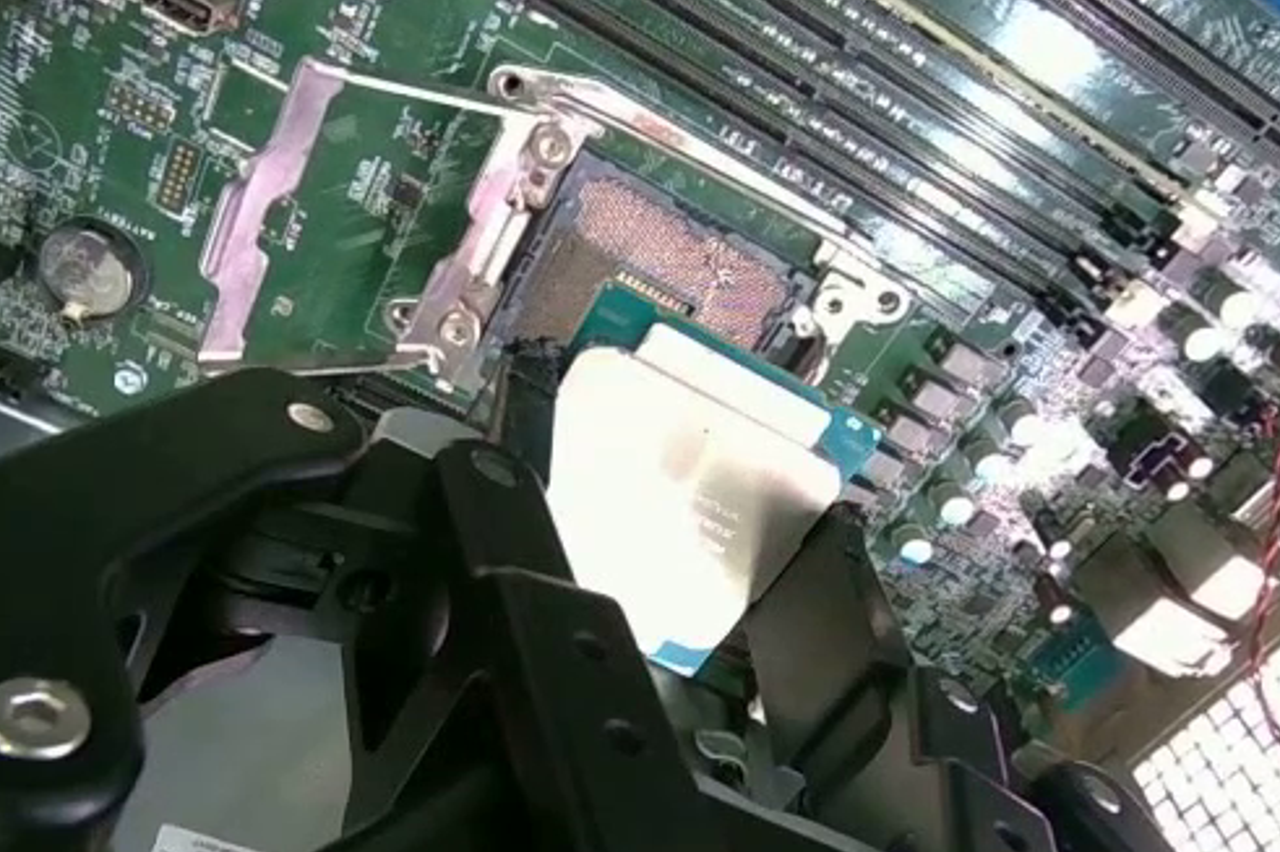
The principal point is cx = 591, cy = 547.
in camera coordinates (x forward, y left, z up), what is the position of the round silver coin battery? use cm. (22.6, 11.1, 6.1)
